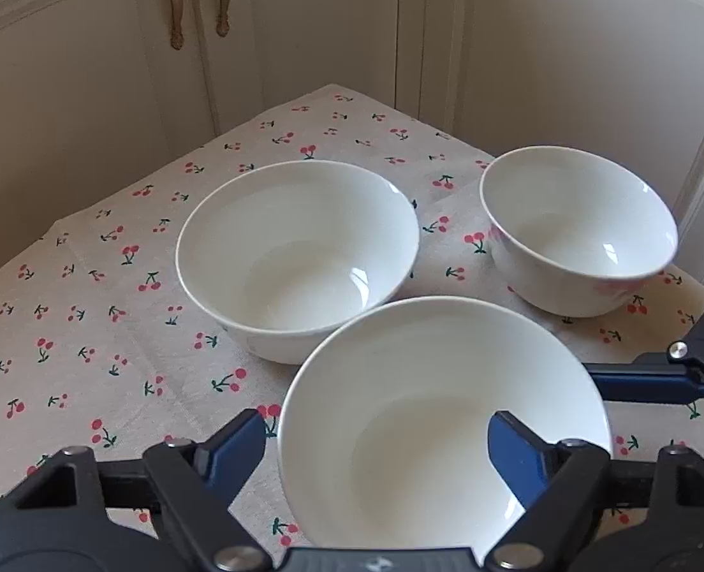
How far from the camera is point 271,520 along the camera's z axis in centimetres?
17.5

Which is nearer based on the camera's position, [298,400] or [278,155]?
[298,400]

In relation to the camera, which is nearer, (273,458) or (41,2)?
(273,458)

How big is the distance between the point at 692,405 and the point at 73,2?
63.7 cm

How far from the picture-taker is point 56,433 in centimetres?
20.0

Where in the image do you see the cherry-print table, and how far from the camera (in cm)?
(66, 337), 24.1 cm

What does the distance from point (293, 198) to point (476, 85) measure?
0.60m

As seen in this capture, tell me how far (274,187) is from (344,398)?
0.12 metres

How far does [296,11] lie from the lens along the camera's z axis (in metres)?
0.60

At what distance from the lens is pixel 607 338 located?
22.4 cm

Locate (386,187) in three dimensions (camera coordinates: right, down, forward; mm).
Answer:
(16, -48, 228)

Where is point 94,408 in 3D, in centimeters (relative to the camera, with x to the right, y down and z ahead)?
(-13.1, 6.0, 21.1)

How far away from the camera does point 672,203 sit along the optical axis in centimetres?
56.0

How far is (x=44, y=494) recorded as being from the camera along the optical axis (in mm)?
72

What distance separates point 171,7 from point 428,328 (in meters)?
0.52

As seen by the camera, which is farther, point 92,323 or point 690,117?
point 690,117

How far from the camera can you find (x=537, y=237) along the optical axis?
0.886 ft

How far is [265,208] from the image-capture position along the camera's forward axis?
0.800 ft
